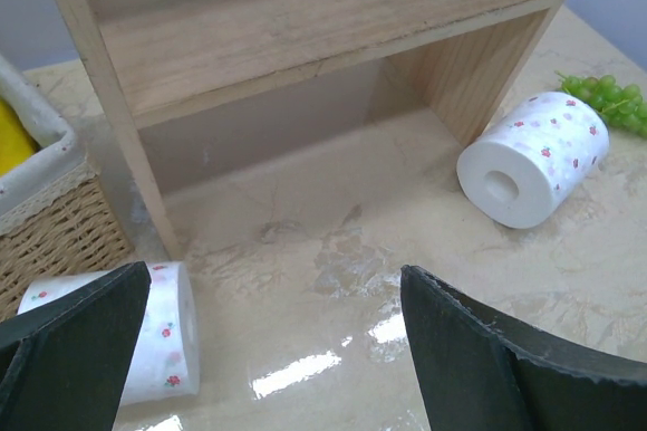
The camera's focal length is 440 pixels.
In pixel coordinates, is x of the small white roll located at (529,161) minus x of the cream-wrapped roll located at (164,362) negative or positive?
Positive

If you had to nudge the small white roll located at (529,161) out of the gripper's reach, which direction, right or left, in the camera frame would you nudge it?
Right

